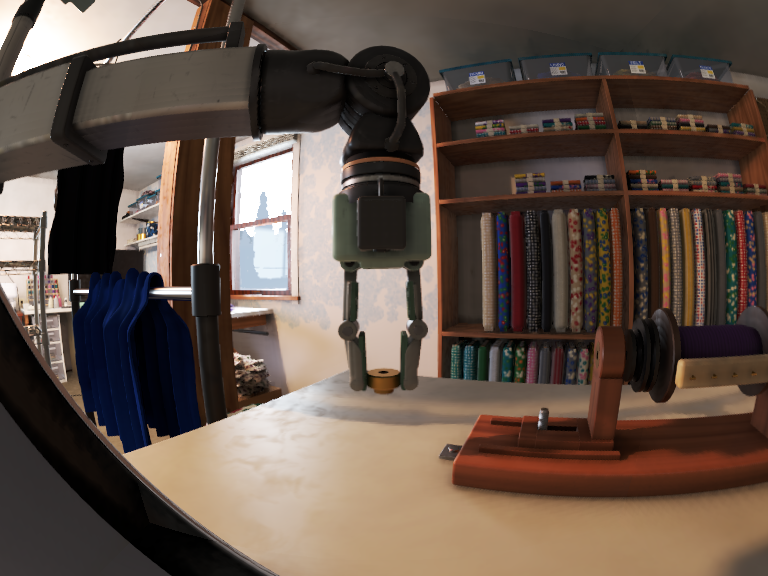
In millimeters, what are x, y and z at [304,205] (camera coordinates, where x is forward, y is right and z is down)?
(2430, -578, -600)

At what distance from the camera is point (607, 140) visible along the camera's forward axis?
4.376 feet

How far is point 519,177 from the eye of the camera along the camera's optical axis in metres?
1.503

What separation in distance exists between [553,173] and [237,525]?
198.9 centimetres

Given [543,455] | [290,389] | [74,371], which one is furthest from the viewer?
[74,371]

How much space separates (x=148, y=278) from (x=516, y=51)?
2.040 meters

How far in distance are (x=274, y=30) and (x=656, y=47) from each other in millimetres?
2085

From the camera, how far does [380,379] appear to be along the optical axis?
258mm

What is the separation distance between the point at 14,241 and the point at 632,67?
5.460 meters

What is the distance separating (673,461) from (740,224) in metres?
1.738

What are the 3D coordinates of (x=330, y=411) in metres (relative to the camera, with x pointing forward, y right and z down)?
(0.389, -0.063, 0.146)

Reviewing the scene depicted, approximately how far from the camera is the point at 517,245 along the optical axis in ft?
4.968

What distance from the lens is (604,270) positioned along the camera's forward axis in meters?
1.336

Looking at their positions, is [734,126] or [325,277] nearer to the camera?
[734,126]

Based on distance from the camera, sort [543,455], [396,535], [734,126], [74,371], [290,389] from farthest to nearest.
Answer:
[74,371]
[290,389]
[734,126]
[543,455]
[396,535]

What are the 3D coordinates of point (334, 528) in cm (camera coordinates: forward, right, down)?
(17.9, -3.1, 15.0)

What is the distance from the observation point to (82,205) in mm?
708

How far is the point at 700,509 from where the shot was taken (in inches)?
4.96

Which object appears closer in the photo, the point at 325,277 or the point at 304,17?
the point at 304,17

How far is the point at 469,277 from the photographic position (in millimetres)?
1924

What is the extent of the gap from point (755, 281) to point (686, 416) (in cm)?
159.4

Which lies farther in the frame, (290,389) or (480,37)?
(290,389)

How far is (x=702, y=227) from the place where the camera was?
43.34 inches
